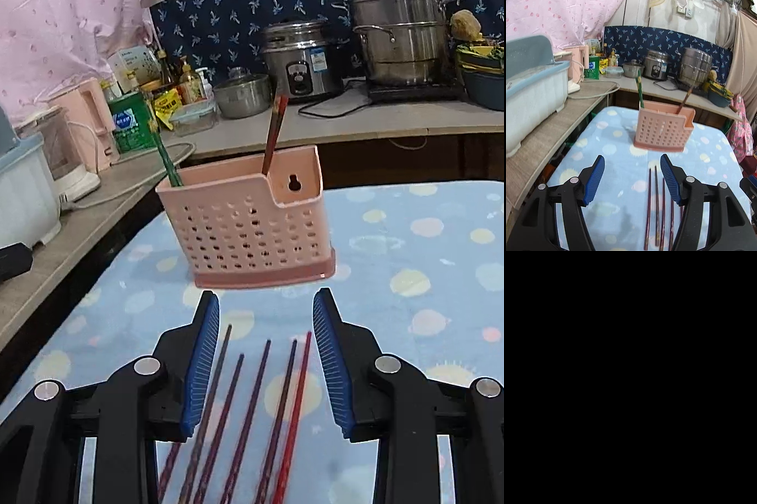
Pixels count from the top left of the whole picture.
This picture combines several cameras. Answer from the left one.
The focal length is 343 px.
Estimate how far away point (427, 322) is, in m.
0.302
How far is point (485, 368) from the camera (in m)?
0.236
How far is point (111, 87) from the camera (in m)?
1.108
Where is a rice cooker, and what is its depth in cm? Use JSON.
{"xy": [302, 58], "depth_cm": 93.9}
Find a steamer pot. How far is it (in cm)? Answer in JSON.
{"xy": [402, 28], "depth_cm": 73.1}
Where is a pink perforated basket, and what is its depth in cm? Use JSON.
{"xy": [253, 226], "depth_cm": 37.7}
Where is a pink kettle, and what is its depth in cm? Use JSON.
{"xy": [87, 127], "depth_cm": 71.7}
